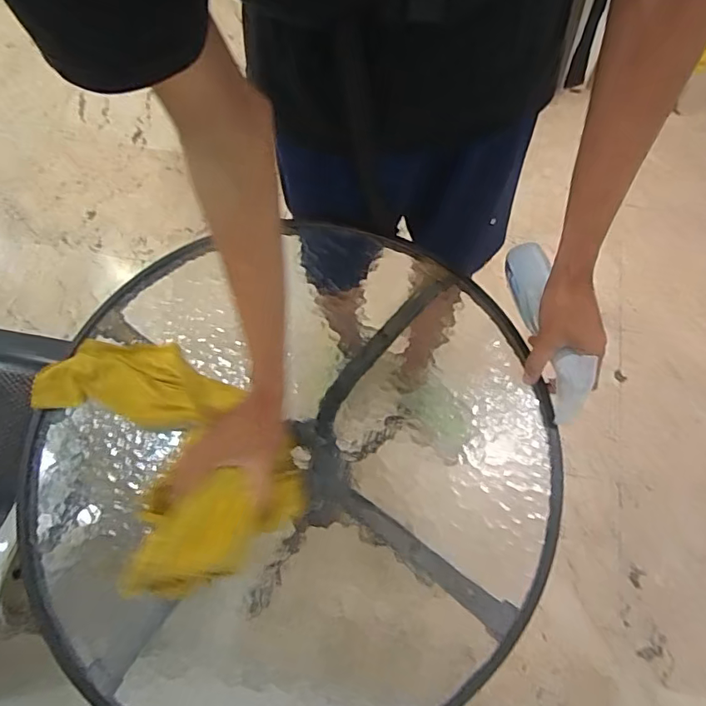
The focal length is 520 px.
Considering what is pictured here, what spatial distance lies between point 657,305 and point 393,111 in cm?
116.4

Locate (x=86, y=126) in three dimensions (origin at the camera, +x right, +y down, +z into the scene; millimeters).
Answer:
(-838, -713, 1628)

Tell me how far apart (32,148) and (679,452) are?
2.009 metres

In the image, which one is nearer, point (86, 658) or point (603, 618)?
point (86, 658)

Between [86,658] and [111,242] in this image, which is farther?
[111,242]

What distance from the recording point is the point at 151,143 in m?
1.584

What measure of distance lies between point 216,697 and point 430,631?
20.8cm

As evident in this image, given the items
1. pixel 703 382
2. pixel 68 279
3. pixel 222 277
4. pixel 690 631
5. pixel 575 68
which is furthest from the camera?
pixel 68 279

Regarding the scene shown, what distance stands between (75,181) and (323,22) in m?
1.438

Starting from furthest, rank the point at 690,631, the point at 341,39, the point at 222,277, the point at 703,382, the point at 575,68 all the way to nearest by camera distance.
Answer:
the point at 703,382 > the point at 690,631 > the point at 222,277 > the point at 575,68 > the point at 341,39

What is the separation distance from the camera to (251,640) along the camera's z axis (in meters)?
0.505

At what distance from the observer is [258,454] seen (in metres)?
0.490

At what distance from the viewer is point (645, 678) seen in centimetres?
104.7

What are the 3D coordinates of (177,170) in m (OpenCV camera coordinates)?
(-0.524, -0.546, 1.549)

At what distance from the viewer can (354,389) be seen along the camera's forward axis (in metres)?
0.604

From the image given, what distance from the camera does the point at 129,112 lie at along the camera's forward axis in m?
1.624

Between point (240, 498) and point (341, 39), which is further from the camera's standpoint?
point (240, 498)

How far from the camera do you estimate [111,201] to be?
152.6 centimetres

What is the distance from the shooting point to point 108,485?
55.3cm

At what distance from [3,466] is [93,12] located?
4.069 feet

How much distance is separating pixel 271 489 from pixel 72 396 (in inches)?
10.78

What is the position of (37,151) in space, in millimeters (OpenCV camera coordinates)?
(-979, -623, 1606)

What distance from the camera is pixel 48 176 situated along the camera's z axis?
5.151 feet
